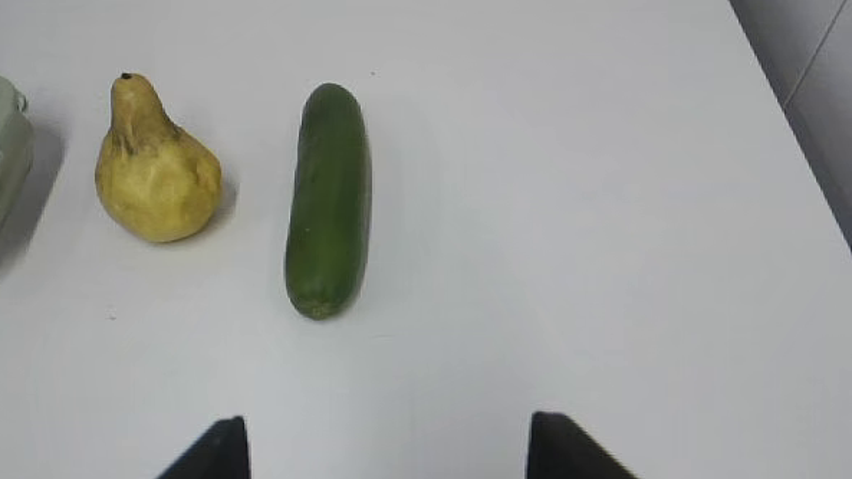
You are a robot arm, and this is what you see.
What sign is the pear at pixel x=157, y=177's horizontal offset from centre if rightward counts as positive, negative or positive? Format: JSON
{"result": "negative"}
Sweeping your eyes across the image from left to right, which do you reach first, the pear at pixel x=157, y=177 or the cucumber at pixel x=329, y=215? Format: JSON
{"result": "the pear"}
